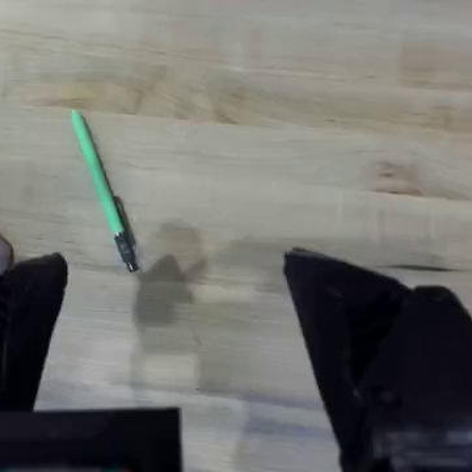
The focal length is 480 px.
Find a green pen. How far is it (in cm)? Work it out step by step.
Position in the image: (101, 190)
Endpoints: (74, 110), (136, 270)
Size in the image = √((136 - 74)² + (270 - 110)²) = 172 px
Physical size ≈ 14.7 cm
Distance from the camera = focal length · physical size / size in the image = 480 · 14.7 / 172 = 41.0 cm
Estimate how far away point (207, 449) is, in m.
0.384
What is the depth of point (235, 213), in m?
0.398
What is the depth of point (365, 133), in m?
0.396
